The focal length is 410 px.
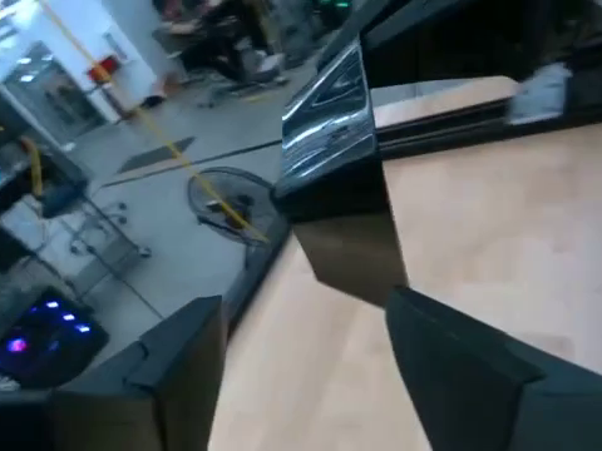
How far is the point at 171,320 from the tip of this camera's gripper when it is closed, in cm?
3.9

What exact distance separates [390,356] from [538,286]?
0.143 metres

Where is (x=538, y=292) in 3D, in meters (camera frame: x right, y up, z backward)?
(0.205, -0.059, -0.369)

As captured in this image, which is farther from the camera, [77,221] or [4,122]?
[77,221]

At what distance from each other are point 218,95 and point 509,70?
223.48 inches

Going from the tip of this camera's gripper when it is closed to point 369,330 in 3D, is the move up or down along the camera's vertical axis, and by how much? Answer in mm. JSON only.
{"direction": "down", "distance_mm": 87}

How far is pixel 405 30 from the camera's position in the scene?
0.150 meters

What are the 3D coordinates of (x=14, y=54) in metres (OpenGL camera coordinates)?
(-3.352, 2.006, -4.444)

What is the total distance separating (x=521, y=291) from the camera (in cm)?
37.8

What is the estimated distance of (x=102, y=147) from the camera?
17.751 feet

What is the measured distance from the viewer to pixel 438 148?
1.951 ft

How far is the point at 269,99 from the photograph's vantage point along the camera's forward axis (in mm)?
4372

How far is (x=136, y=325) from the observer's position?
2.362 metres

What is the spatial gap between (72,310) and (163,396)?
2.599 m

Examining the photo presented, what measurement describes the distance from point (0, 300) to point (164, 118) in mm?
4206

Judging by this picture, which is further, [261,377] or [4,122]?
[4,122]

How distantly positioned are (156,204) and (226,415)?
3573 millimetres

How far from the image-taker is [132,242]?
10.067 ft

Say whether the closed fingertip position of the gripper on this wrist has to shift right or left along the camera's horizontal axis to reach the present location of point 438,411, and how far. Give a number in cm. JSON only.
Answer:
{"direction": "right", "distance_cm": 2.7}

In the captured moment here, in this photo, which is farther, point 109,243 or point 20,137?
point 109,243

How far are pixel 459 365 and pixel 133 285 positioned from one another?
2.971m

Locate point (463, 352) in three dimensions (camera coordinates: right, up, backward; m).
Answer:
(0.028, -0.022, -0.073)

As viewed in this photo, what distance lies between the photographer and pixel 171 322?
0.081 metres

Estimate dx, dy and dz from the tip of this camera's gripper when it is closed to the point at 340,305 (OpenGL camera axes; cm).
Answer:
(4.3, -7.1, -35.8)

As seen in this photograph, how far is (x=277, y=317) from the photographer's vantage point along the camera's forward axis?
19.72 inches

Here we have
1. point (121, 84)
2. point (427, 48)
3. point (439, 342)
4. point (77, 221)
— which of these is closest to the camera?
point (439, 342)

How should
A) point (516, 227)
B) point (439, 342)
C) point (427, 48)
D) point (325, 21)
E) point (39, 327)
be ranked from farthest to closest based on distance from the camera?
point (325, 21), point (39, 327), point (516, 227), point (427, 48), point (439, 342)
